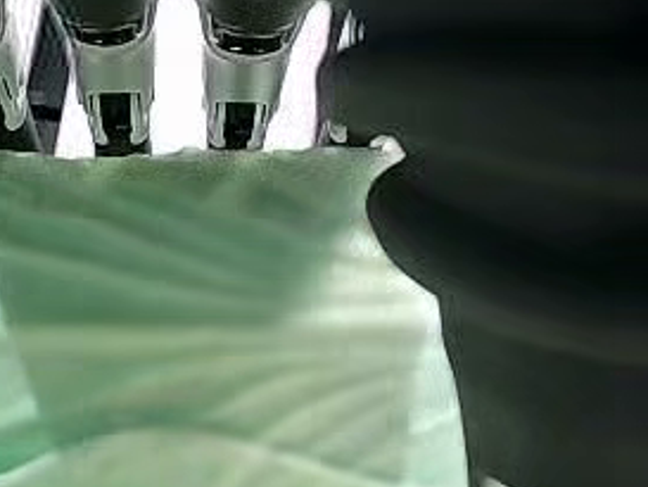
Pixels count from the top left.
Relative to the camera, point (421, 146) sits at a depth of 6.4 cm.
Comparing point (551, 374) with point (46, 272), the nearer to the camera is point (551, 374).
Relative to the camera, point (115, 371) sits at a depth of 12.9 cm.
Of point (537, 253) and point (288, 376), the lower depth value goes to point (537, 253).
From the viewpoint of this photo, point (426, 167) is 6.6 cm away.
